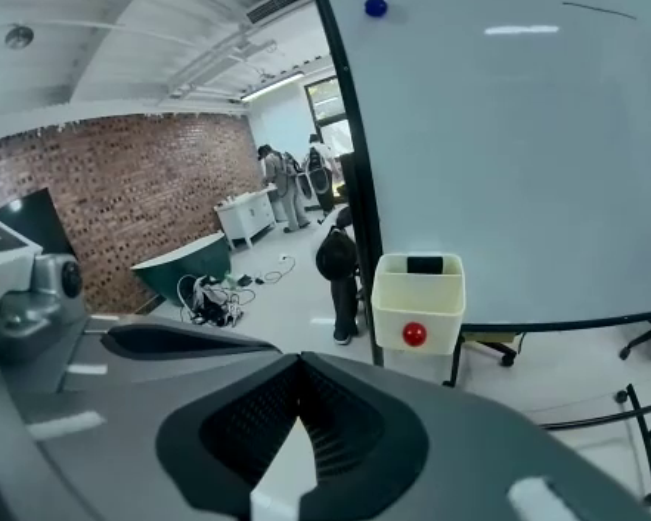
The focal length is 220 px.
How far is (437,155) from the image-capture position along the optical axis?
9.95 inches

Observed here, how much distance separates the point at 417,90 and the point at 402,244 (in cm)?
20.8

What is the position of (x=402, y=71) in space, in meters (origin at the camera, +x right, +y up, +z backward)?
(0.099, 0.224, -0.213)

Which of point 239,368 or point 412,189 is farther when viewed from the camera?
point 412,189

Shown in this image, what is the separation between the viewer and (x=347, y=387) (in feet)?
0.249

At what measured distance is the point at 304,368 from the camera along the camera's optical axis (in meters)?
0.098

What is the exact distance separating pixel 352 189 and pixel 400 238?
10.2cm

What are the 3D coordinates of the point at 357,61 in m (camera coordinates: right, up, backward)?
(0.048, 0.247, -0.219)

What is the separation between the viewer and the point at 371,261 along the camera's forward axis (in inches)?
13.93

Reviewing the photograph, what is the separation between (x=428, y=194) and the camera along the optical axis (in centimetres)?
28.1

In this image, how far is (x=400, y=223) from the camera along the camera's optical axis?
0.315m

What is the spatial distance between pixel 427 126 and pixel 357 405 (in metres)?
0.295

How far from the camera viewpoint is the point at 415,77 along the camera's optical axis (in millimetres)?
212

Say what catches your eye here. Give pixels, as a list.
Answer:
- box (417, 303)

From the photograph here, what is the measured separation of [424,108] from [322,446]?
328 millimetres

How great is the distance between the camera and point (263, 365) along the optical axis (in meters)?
0.087
